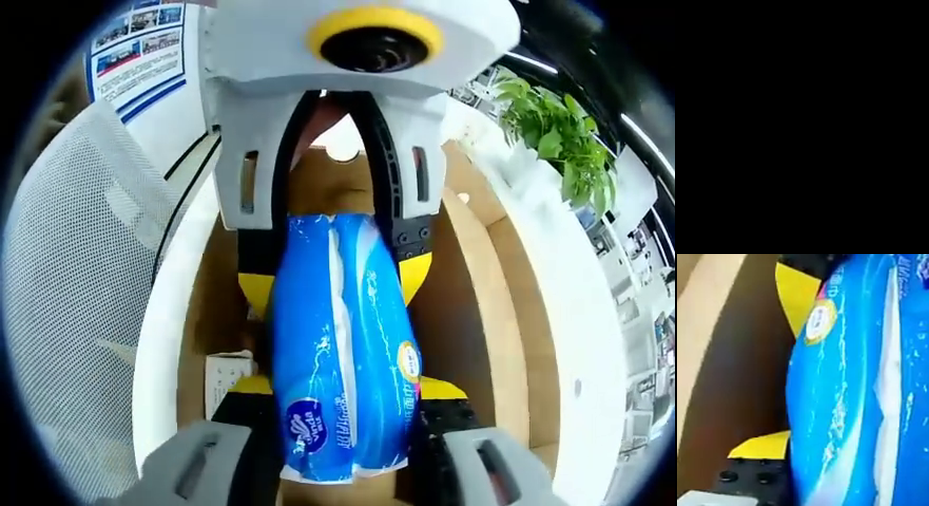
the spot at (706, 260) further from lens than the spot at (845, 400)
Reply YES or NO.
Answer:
YES
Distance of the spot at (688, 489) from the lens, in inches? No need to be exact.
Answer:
4 in
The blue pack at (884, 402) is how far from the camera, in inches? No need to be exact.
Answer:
3 in
